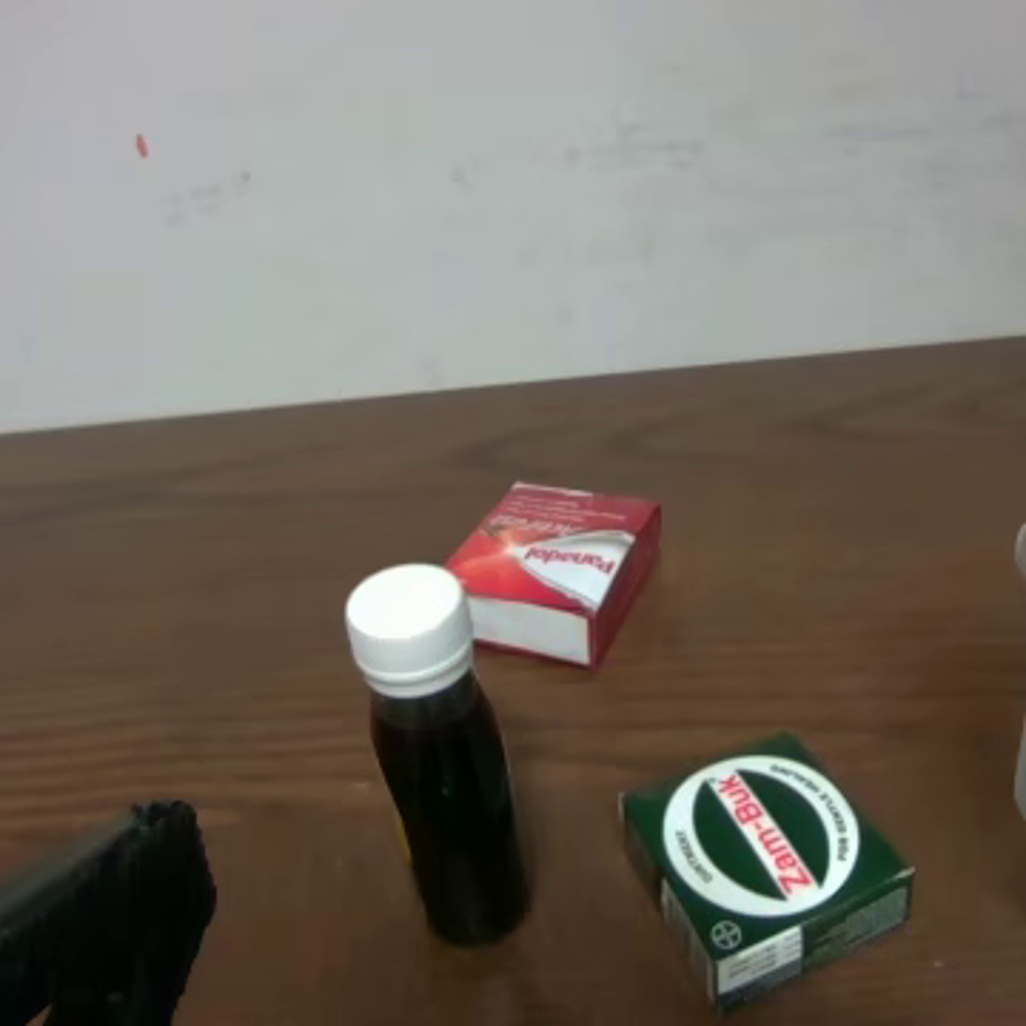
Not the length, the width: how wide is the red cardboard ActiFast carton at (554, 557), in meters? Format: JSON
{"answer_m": 0.08}

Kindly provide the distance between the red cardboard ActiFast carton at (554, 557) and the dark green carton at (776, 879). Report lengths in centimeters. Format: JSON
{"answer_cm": 17}

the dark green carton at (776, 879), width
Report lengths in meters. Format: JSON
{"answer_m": 0.06}

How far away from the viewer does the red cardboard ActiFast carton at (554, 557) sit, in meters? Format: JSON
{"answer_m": 0.38}

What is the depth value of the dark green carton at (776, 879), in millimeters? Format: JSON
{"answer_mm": 250}

